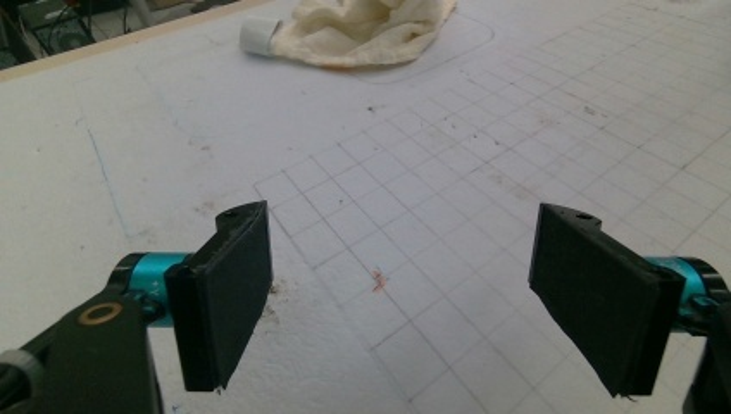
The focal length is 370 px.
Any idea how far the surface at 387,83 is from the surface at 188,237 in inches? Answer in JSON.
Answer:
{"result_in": 7.2}
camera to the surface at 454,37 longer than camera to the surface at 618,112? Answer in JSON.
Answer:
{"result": true}
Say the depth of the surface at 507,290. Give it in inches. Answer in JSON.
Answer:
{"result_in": 6.4}
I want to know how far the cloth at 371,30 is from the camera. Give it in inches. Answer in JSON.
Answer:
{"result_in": 12.3}
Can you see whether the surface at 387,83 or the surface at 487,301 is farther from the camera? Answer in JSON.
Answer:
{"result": "surface at 387,83"}
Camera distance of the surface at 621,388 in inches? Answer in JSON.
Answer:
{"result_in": 2.7}
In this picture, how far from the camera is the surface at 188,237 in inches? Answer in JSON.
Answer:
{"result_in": 7.6}
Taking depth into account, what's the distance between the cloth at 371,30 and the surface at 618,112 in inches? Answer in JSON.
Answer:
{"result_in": 7.7}
